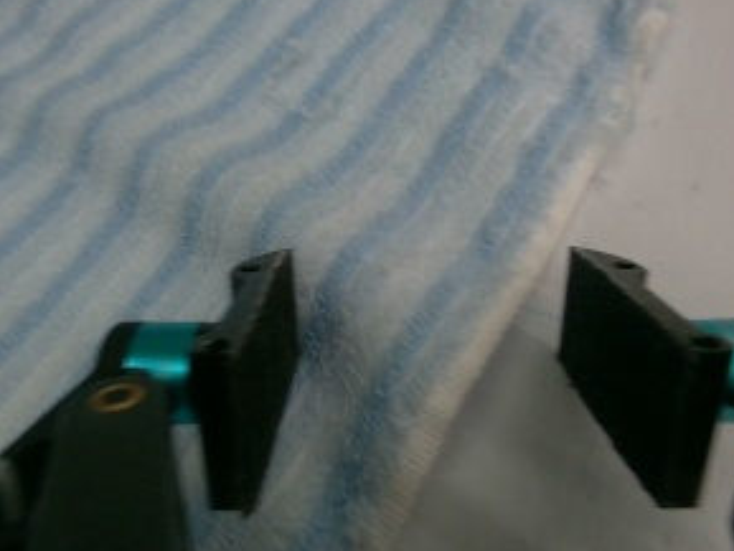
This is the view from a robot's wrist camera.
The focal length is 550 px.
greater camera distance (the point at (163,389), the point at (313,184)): The point at (313,184)
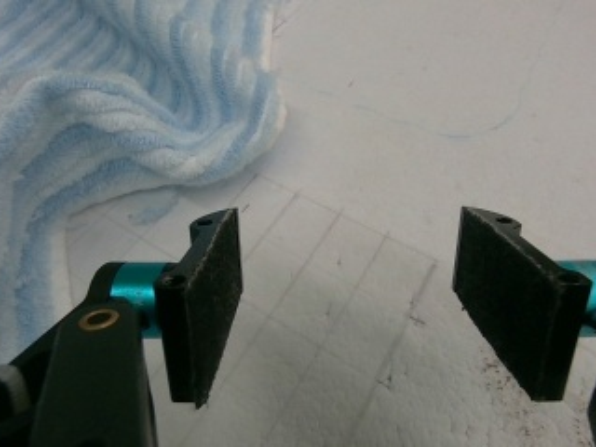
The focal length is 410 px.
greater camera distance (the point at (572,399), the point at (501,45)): The point at (501,45)
